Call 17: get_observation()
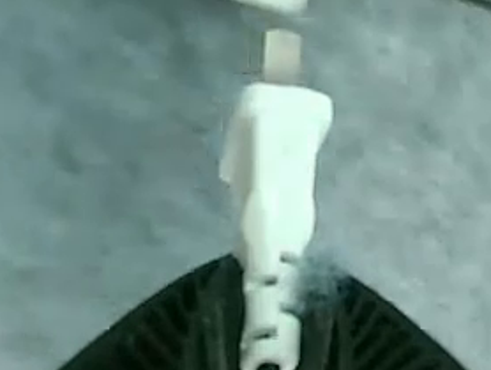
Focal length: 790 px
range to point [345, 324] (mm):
117
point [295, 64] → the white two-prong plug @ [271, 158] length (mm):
16
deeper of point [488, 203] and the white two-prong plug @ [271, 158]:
point [488, 203]
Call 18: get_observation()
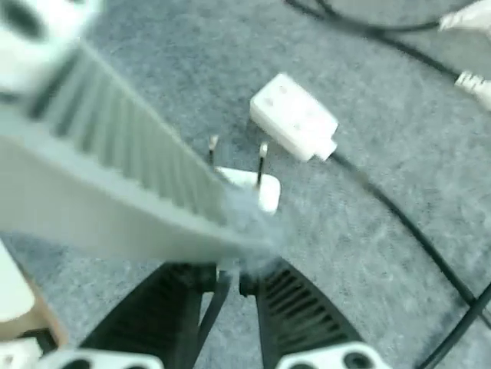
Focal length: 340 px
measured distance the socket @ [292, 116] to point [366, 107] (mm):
58
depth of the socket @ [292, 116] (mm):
199
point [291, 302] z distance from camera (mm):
95
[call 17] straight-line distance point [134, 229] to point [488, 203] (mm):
77
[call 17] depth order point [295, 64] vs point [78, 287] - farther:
point [78, 287]
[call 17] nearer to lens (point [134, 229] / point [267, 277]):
point [267, 277]
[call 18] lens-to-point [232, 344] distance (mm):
179
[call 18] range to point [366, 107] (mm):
224
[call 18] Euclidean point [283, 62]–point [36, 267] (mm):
193
